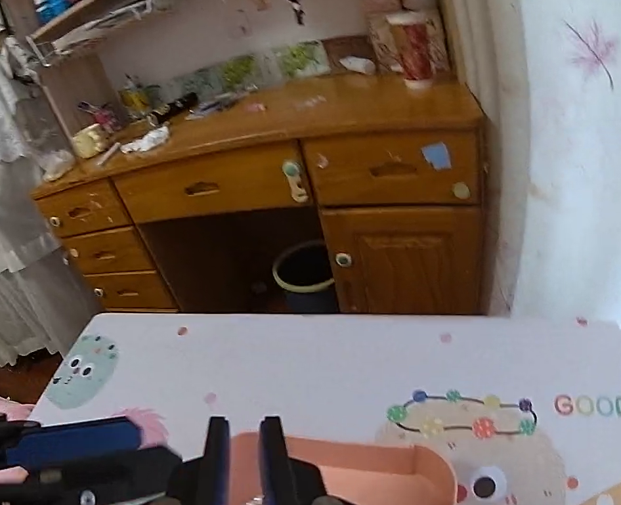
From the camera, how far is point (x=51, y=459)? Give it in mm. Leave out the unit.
118
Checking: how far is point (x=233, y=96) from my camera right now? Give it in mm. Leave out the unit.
1091
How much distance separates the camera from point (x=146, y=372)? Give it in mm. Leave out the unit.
401
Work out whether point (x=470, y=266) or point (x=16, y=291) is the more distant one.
point (x=16, y=291)
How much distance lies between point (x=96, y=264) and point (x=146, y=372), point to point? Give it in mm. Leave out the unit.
858
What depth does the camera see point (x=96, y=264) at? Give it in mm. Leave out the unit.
1110
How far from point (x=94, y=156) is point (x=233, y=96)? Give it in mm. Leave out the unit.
434
